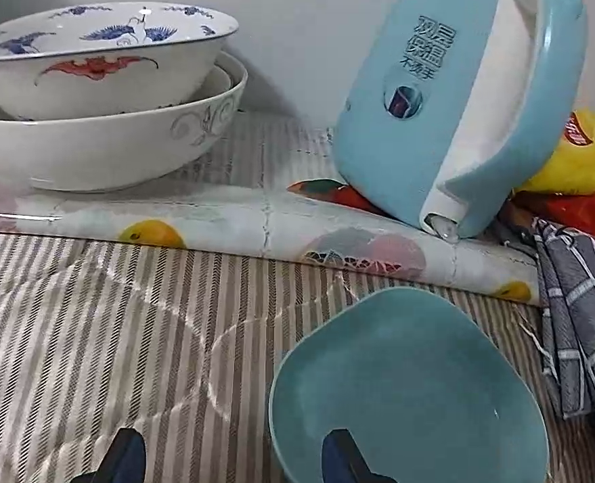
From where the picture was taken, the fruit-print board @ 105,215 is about 21.4 centimetres away.
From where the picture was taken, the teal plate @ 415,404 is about 20.0 centimetres away.
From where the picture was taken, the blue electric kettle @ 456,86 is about 23.0 centimetres away.
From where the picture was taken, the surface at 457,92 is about 23.0 centimetres away.
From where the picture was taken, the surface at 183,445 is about 16.0 centimetres away.
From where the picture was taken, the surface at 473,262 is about 26.0 centimetres away.
